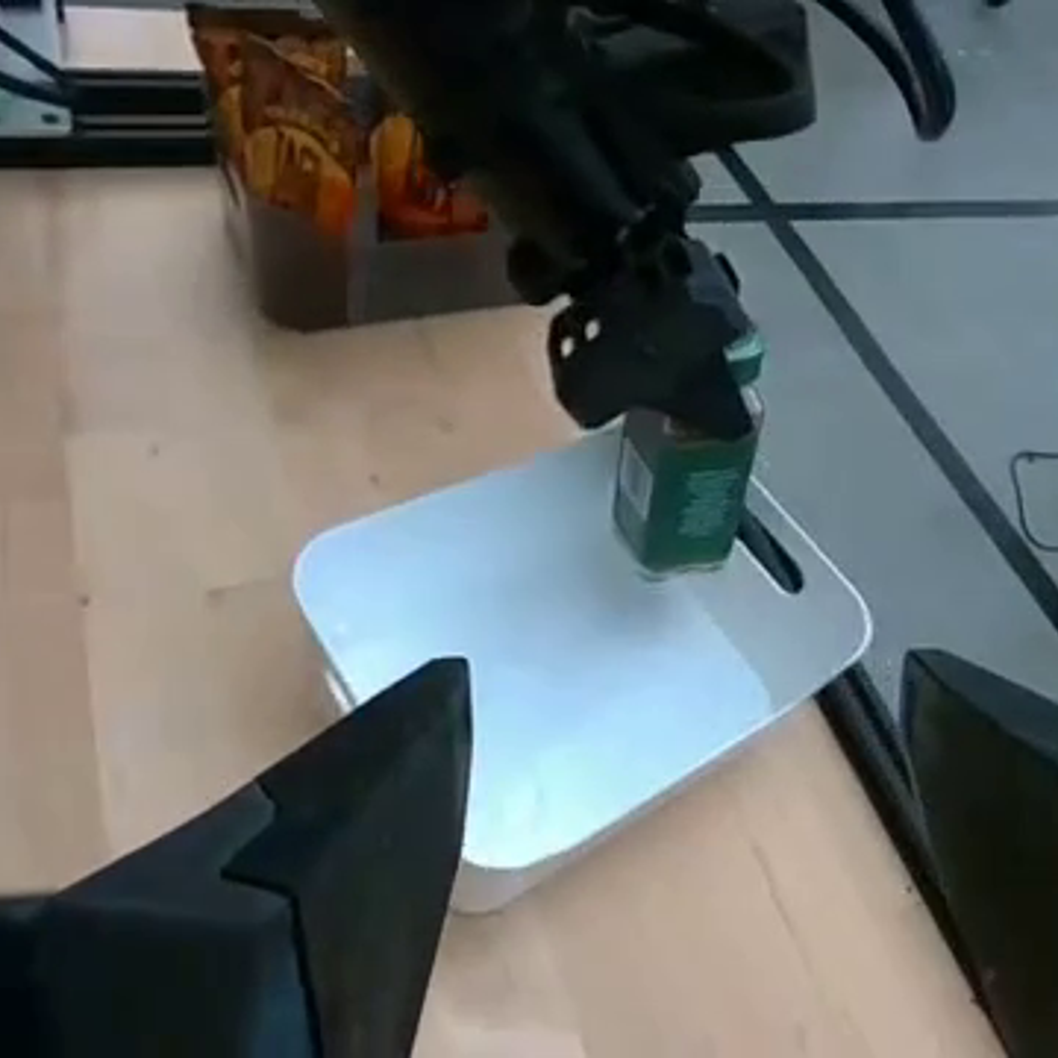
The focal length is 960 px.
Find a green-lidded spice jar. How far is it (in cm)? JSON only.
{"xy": [683, 480], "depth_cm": 35.4}
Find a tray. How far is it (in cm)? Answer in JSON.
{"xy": [636, 671], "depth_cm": 41.5}
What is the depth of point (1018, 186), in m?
2.662
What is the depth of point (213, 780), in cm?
36.0
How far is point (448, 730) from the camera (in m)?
0.089
